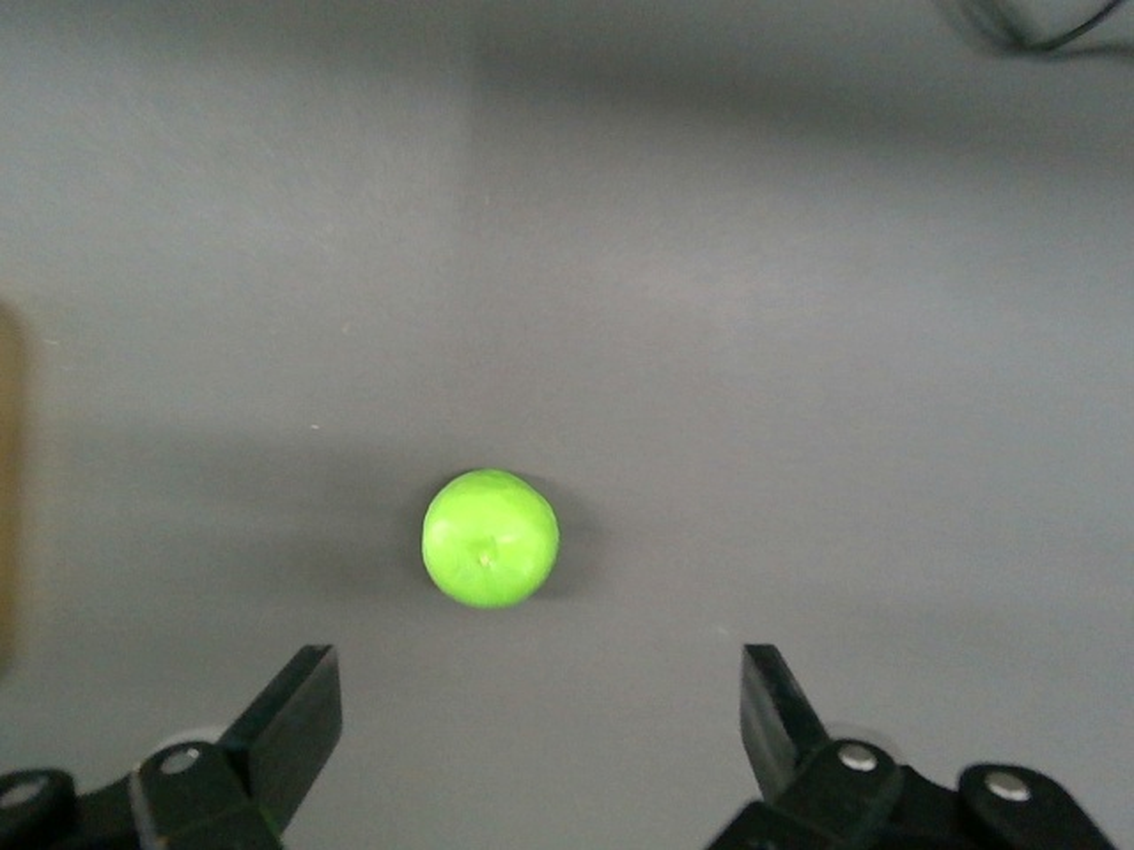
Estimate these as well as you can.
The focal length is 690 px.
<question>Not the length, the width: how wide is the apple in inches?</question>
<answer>Looks like 3.1 inches.</answer>
